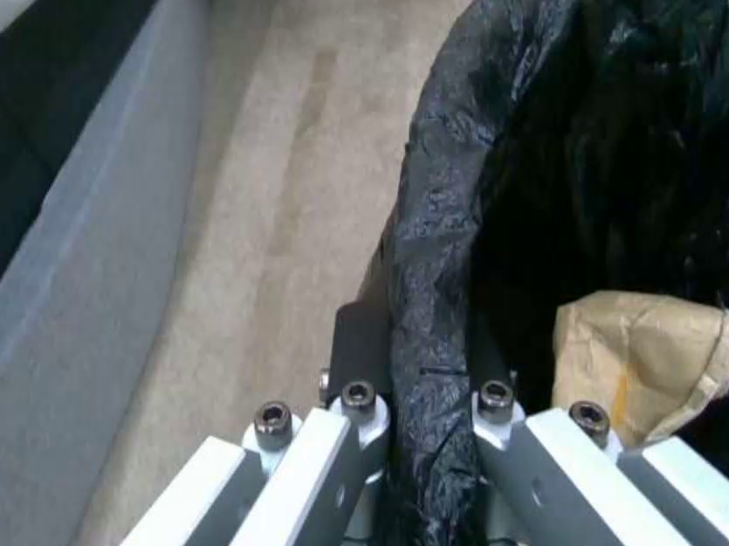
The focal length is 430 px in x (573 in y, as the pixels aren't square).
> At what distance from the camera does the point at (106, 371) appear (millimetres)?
477 millimetres, roughly.
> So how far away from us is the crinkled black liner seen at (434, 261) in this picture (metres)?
Around 0.106 metres.
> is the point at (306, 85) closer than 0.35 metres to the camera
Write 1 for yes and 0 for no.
0
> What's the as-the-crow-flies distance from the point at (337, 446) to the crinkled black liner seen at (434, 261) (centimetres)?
Best guess: 4.3 centimetres.
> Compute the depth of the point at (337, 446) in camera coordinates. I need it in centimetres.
The point at (337, 446) sits about 8.1 centimetres away.
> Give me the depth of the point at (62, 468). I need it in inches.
The depth is 16.7 inches.
